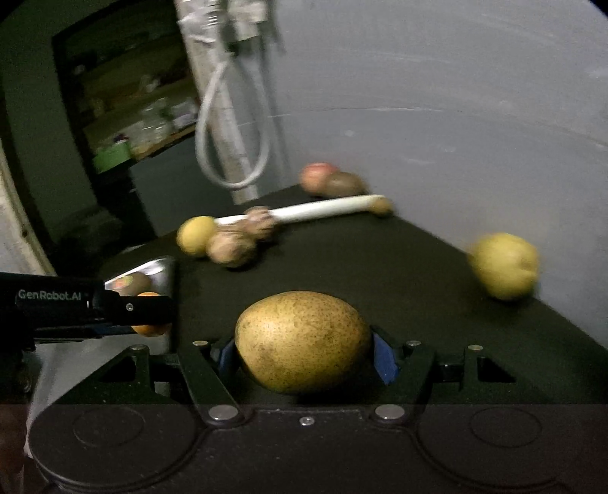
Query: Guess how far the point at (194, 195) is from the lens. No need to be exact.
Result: 110 centimetres
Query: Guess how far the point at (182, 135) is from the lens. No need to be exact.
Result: 100 centimetres
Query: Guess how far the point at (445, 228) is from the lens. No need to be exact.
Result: 29 centimetres
